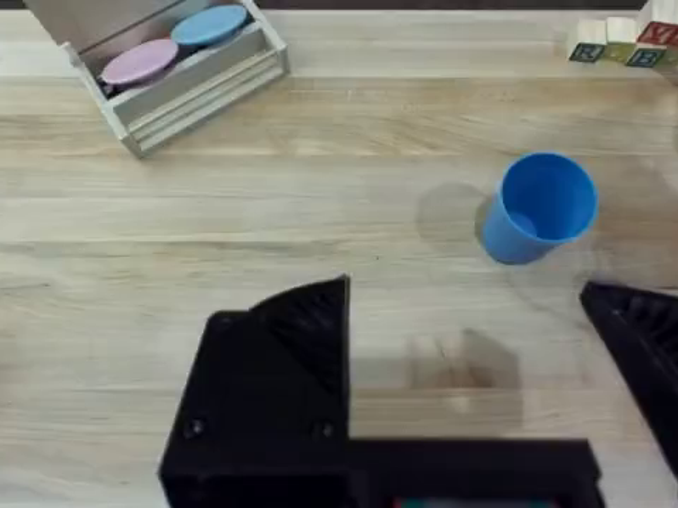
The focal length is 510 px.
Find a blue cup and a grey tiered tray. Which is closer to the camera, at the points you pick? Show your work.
Blue cup: pixel (541, 209), depth ≈ 47.5 cm
Grey tiered tray: pixel (173, 64), depth ≈ 56.2 cm
Depths: 47.5 < 56.2
Closer: blue cup
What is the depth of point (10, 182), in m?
0.546
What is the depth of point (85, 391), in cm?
48.5
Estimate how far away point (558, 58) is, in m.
0.554
